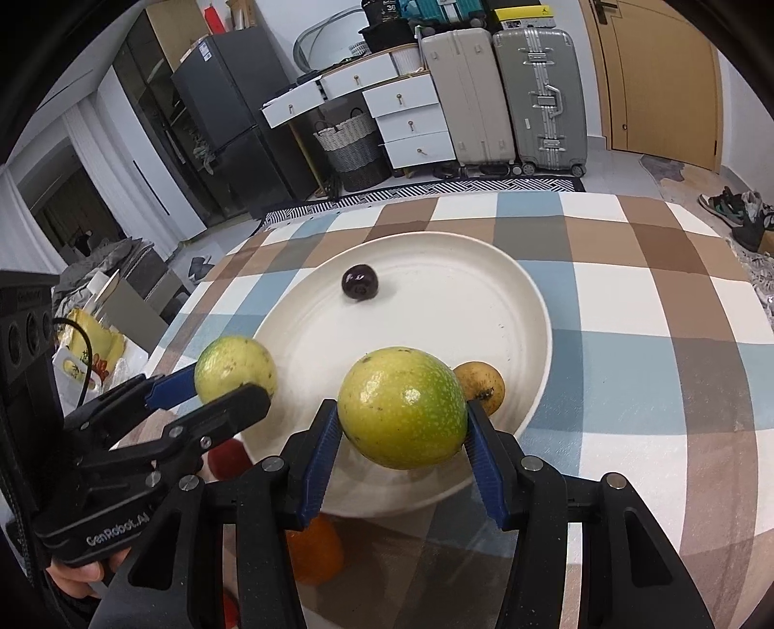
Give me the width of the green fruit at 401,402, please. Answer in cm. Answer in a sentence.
A grasp on the green fruit at 401,402 requires a jaw opening of about 4.6 centimetres.
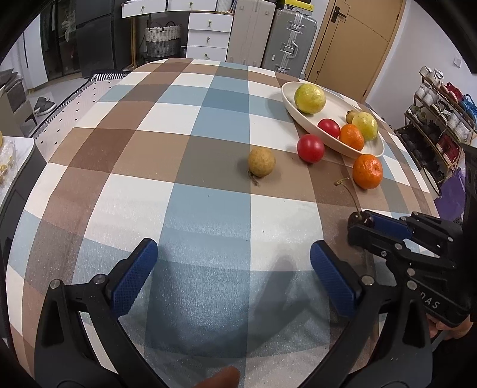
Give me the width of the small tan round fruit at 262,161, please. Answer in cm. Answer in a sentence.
A grasp on the small tan round fruit at 262,161 requires a jaw opening of about 2.4 centimetres.
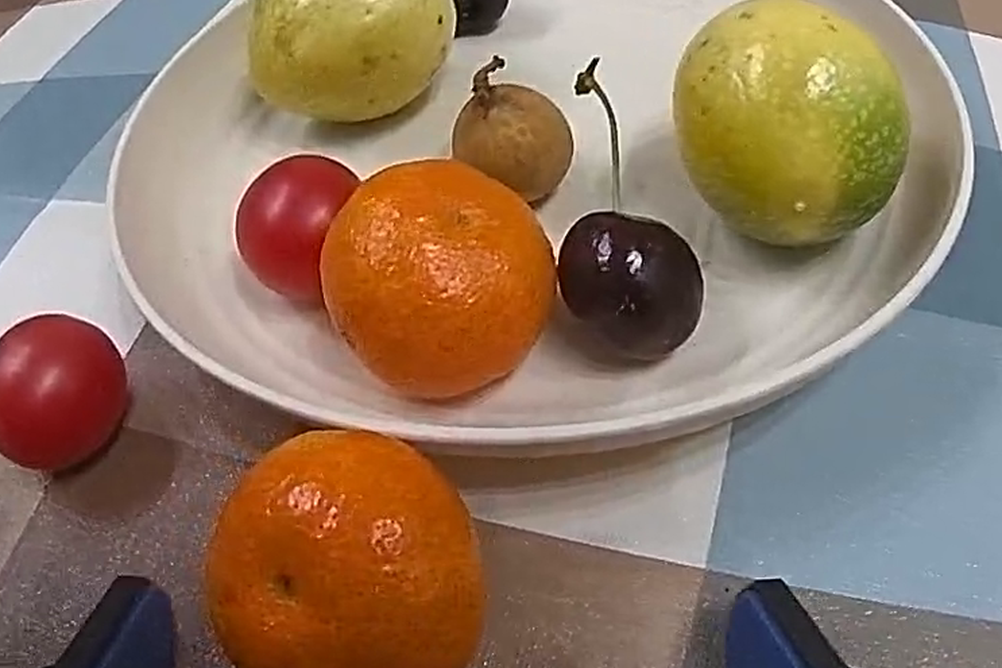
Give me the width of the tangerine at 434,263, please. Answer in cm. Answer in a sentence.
A grasp on the tangerine at 434,263 requires a jaw opening of about 3.9 centimetres.
